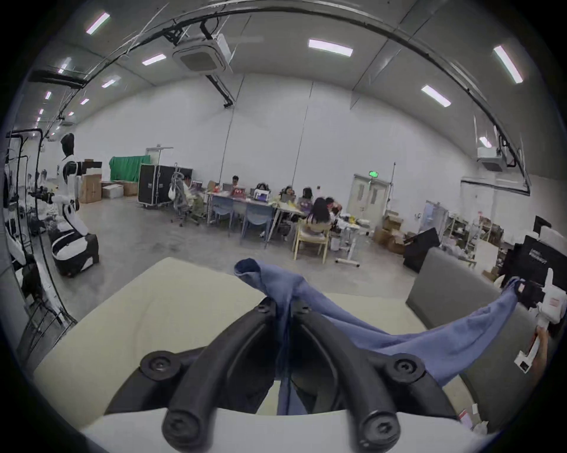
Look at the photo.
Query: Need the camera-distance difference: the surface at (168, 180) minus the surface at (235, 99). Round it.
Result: -0.7 metres.
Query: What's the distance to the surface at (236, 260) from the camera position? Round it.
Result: 2.4 metres.
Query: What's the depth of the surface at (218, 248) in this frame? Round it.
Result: 2.6 metres.
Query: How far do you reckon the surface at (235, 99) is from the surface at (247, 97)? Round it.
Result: 0.5 metres.
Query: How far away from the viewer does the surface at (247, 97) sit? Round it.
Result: 4.9 metres.
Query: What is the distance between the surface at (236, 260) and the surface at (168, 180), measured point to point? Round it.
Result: 3.9 metres.
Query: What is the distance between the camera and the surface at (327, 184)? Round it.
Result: 5.5 metres.
